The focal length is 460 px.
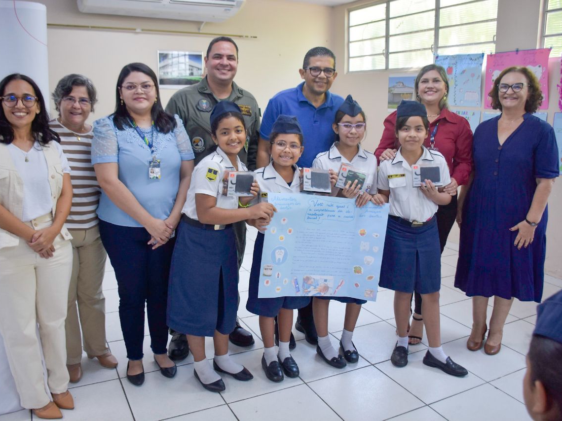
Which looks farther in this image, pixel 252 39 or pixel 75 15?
pixel 252 39

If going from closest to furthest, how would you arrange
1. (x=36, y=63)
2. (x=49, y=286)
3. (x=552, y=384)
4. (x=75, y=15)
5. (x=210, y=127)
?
(x=552, y=384) < (x=49, y=286) < (x=210, y=127) < (x=36, y=63) < (x=75, y=15)

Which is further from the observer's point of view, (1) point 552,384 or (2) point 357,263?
(2) point 357,263

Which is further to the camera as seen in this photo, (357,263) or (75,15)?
(75,15)

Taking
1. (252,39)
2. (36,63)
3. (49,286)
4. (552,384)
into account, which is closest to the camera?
(552,384)

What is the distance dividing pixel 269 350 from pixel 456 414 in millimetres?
972

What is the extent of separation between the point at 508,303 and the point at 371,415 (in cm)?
118

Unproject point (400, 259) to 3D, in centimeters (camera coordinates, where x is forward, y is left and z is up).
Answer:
(248, -64, -26)

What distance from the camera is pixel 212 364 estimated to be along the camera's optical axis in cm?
262

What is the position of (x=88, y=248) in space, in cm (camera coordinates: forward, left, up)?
(233, 99, -19)

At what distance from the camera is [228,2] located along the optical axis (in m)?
5.17

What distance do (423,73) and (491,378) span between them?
5.76 feet

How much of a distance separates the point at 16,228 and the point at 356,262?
161cm

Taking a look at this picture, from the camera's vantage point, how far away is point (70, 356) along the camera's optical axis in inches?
95.4

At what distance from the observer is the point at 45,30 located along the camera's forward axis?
138 inches

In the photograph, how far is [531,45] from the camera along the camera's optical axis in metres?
4.12

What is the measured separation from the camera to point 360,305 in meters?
2.65

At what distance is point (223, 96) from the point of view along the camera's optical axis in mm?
2672

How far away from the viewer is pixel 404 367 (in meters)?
2.63

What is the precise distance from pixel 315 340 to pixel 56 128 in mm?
1911

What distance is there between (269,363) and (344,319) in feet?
1.97

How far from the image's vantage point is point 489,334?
2846mm

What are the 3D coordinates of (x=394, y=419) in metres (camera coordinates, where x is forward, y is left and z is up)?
(2.17, -0.53, -0.98)
